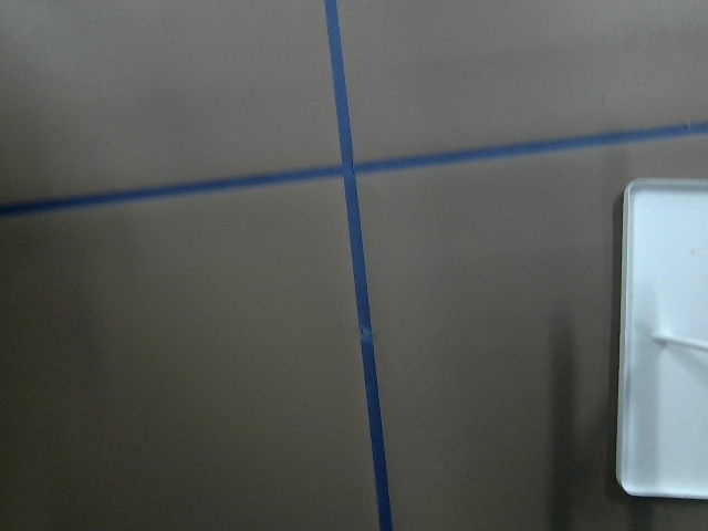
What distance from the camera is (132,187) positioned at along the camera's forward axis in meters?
0.42

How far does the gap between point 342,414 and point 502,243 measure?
18.5cm

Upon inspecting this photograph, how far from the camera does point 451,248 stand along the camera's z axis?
407 millimetres

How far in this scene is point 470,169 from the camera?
408 mm

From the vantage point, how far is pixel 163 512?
416 millimetres

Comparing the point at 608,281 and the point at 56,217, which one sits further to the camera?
the point at 56,217

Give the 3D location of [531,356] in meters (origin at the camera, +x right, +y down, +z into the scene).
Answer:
(0.138, 0.069, 0.401)

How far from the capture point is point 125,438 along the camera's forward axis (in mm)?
419

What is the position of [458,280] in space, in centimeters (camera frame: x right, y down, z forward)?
(8.2, 0.9, 40.6)

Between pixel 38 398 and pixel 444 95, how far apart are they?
41.4cm

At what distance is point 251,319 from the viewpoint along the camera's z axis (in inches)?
16.34

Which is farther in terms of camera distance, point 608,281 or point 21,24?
point 21,24

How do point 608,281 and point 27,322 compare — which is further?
point 27,322

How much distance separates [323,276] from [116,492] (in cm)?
24.5

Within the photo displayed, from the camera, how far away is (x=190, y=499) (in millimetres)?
415

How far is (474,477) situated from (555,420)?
7.7 centimetres

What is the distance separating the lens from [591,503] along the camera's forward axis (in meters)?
0.40

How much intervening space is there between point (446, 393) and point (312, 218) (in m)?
0.17

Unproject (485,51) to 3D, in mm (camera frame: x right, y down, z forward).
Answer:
(104, -173, 409)

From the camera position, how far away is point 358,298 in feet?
1.35

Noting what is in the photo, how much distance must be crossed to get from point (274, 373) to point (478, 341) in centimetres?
16.4
